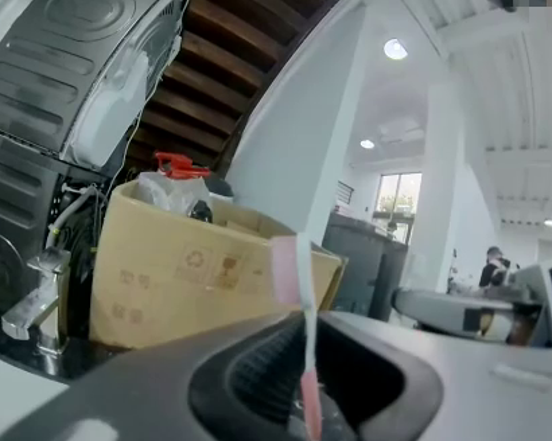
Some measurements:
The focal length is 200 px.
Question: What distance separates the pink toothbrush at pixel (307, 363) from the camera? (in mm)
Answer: About 101 millimetres.

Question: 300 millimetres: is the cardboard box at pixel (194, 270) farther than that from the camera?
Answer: yes

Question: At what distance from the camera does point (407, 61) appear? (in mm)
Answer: Somewhere near 1146 millimetres.

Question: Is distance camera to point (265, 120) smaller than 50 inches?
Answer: no

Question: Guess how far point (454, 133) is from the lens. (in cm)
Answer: 101.5 centimetres.

